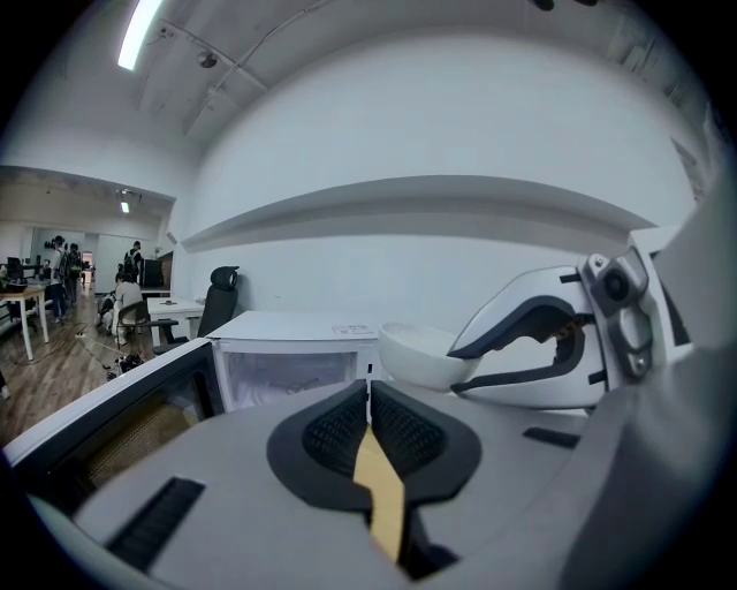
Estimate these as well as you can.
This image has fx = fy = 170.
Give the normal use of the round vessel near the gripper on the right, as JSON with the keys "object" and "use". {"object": "bowl", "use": "holding or serving food"}
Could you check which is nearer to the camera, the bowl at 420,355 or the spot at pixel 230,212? bowl at 420,355
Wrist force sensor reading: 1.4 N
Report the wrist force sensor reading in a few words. 1.4 N
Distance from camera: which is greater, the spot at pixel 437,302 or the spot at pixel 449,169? spot at pixel 437,302
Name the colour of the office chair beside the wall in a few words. Black
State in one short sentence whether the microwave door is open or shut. The microwave door is open.
